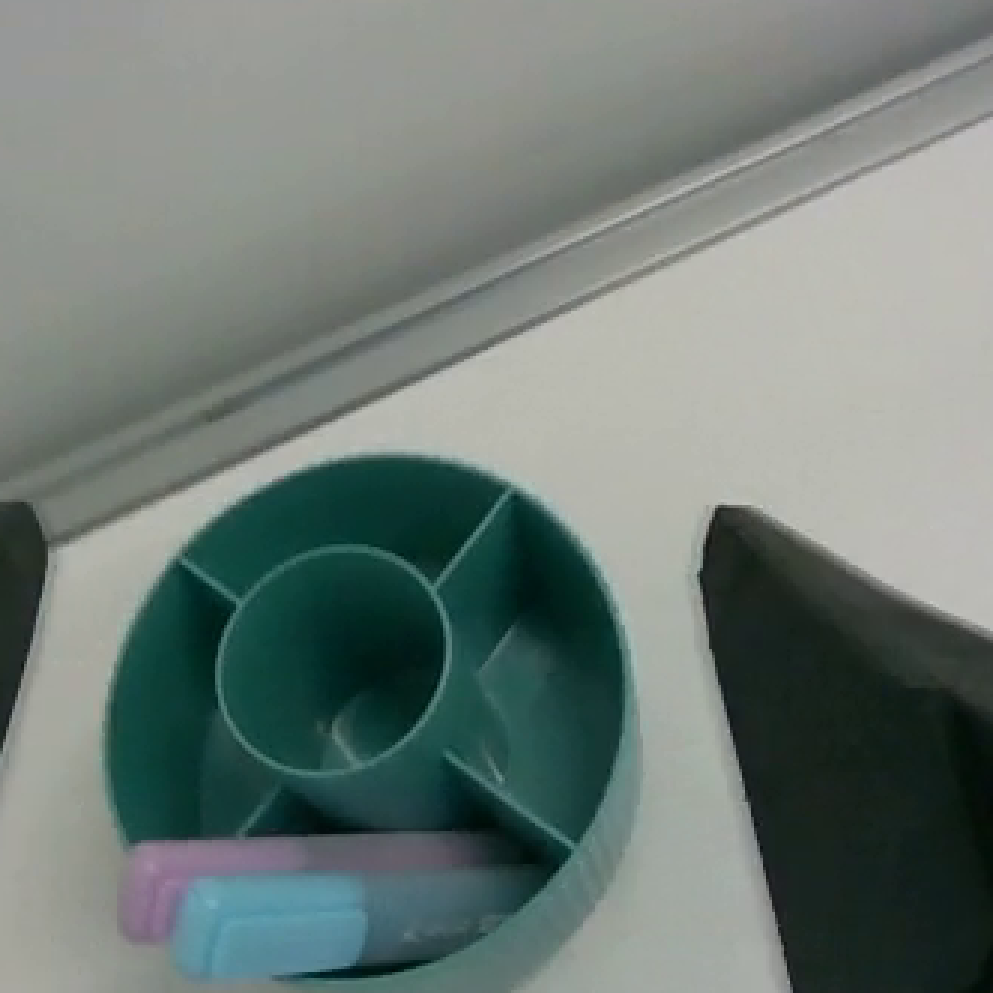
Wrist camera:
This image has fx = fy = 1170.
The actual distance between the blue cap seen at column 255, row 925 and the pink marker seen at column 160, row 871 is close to 2.9 centimeters.
